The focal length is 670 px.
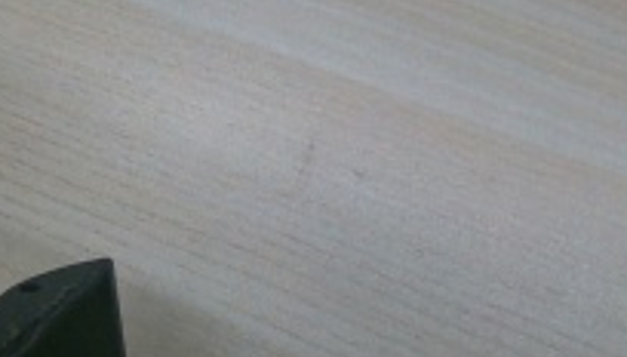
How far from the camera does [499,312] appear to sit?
0.329ft

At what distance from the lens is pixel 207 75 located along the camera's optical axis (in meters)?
0.131

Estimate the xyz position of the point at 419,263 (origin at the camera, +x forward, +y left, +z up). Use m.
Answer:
(0.106, -0.017, -0.014)

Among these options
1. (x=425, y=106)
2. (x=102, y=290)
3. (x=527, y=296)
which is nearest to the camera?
(x=102, y=290)

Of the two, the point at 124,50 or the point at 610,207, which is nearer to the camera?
the point at 610,207

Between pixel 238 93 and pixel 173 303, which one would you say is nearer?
pixel 173 303

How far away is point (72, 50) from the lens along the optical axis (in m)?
0.137

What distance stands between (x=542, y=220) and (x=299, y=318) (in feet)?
0.142

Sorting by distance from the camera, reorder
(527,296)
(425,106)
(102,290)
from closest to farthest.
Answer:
(102,290), (527,296), (425,106)

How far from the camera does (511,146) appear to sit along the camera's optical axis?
116 millimetres

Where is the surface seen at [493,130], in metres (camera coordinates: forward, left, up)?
(0.118, -0.032, 0.009)

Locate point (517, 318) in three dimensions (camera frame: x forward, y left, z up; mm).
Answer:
(100, -32, -22)

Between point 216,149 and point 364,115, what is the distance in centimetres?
2.7

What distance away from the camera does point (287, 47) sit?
0.132 m

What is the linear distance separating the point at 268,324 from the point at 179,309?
1.4cm

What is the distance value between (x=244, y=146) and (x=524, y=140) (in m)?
0.050

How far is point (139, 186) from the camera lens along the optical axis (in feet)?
0.390

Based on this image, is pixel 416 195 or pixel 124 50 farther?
pixel 124 50

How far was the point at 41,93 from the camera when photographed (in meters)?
0.132

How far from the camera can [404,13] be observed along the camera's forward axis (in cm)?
13.5

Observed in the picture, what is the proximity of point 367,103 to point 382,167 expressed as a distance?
14 mm

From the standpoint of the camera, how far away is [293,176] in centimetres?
11.7
